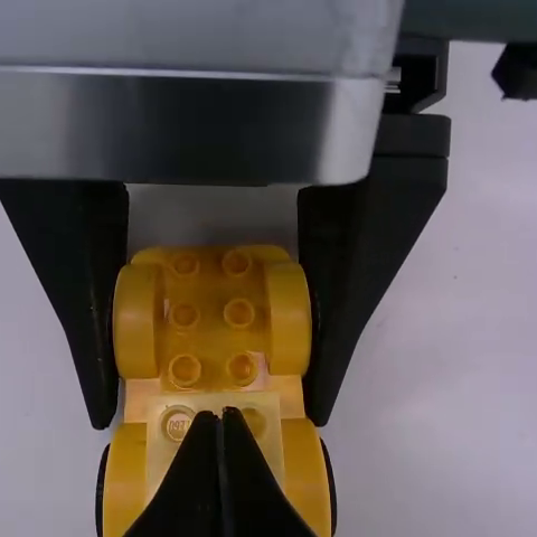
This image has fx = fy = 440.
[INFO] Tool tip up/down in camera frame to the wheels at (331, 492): Down.
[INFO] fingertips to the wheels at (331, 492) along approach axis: 0.7 cm.
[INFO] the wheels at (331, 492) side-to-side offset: 3.0 cm right.
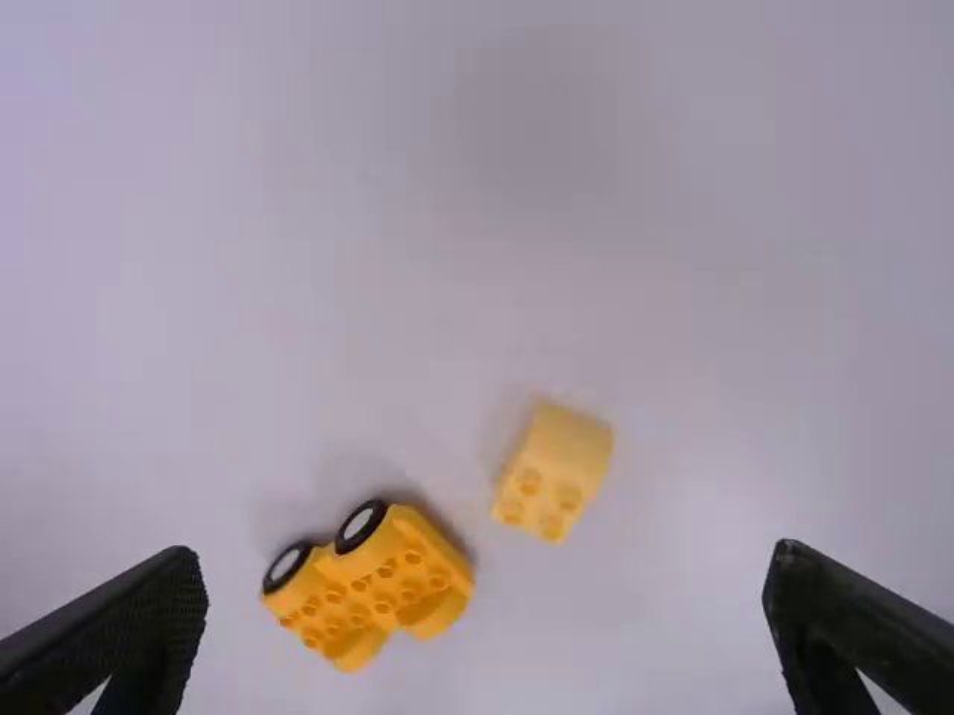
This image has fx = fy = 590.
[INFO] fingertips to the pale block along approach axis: 11.1 cm.
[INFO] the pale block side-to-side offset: 2.8 cm right.
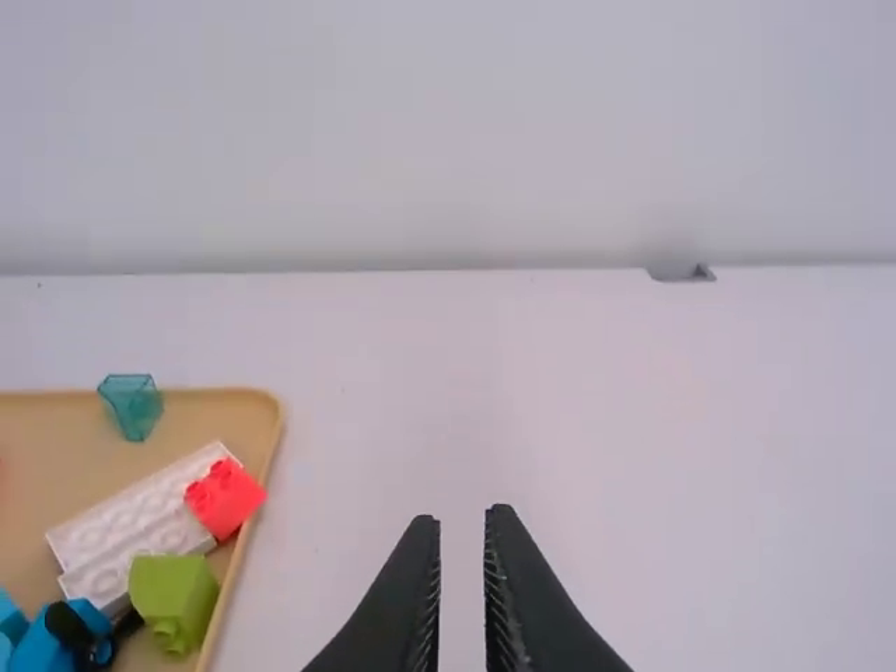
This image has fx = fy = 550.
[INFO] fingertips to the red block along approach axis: 15.4 cm.
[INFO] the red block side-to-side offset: 12.6 cm left.
